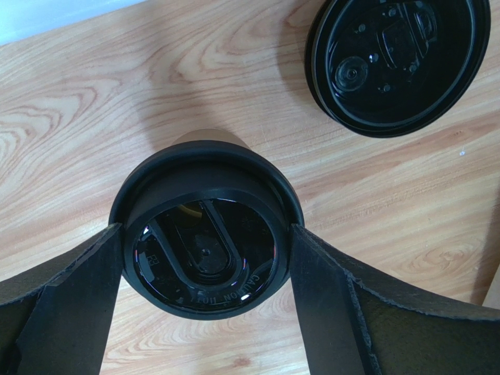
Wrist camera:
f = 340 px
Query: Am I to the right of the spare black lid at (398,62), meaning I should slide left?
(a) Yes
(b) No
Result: (b) No
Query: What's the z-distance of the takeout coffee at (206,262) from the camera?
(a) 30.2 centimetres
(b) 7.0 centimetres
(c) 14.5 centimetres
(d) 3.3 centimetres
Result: (c) 14.5 centimetres
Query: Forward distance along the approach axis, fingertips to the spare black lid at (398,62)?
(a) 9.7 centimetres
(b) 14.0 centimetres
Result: (a) 9.7 centimetres
